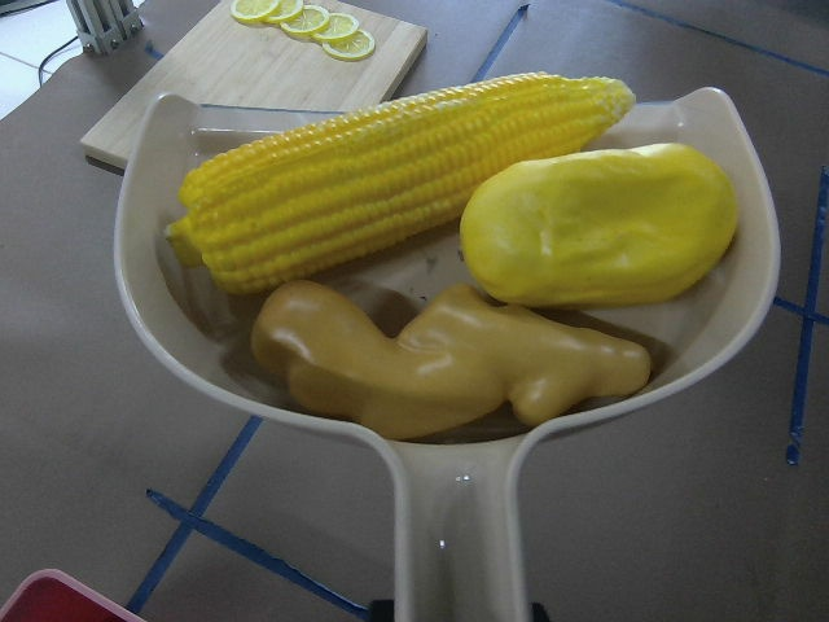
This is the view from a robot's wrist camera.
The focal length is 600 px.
Input: Reading the photo row by row from the bottom, which of the glossy dustpan or the corn would you reach first?
Output: The glossy dustpan
Input: To stack the corn on top of the ginger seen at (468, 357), which way across the picture must the corn be moved, right or left?
Output: Right
Input: Facing the camera, which way do I nudge the corn so it gets nearer the ginger, my left or right?
Output: Left
